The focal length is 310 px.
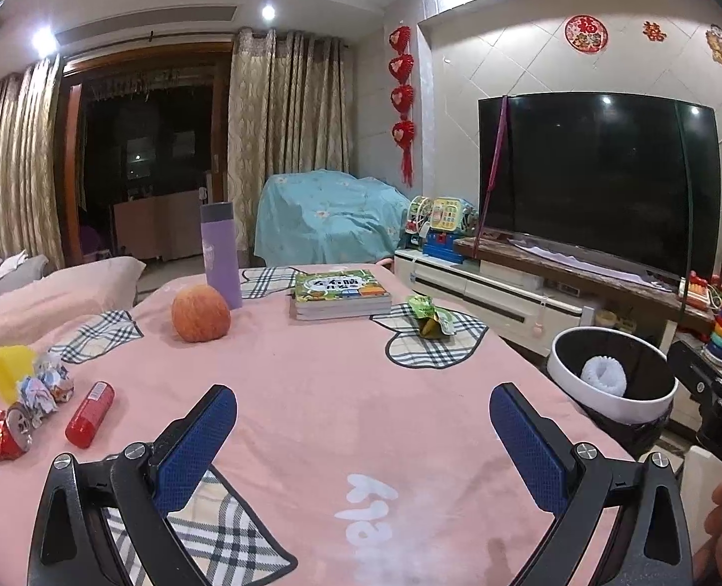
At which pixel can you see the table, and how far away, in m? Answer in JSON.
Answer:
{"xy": [325, 400], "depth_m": 0.304}

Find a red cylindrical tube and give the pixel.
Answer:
[90,415]

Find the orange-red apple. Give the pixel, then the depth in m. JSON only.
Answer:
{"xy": [201, 315], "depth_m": 0.404}

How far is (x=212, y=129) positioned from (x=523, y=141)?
2.290 metres

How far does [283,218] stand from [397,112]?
117.8 cm

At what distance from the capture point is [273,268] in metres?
0.749

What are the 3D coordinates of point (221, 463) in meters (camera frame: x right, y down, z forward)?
(-0.116, 0.142, 0.210)

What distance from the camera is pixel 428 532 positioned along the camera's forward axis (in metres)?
0.156

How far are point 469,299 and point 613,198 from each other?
2.769 ft

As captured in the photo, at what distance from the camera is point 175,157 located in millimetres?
2924

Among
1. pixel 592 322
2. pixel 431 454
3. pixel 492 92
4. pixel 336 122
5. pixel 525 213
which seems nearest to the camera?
pixel 431 454

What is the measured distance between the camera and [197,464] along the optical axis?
0.245 ft

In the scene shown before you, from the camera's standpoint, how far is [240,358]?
0.373 meters

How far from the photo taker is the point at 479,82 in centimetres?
145.3

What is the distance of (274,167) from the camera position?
2347 millimetres

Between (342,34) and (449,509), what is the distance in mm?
3197

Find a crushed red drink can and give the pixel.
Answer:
[0,432]

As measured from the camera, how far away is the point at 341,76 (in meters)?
2.345

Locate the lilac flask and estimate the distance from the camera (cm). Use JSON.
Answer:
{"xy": [221, 255], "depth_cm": 50.0}

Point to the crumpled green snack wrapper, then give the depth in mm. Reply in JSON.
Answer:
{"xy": [429, 319], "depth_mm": 421}

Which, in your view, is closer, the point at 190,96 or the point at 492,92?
the point at 492,92

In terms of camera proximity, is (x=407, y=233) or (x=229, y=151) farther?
(x=229, y=151)

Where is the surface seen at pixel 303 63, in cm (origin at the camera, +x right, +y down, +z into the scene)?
(-49.9, -201.8, 212.8)
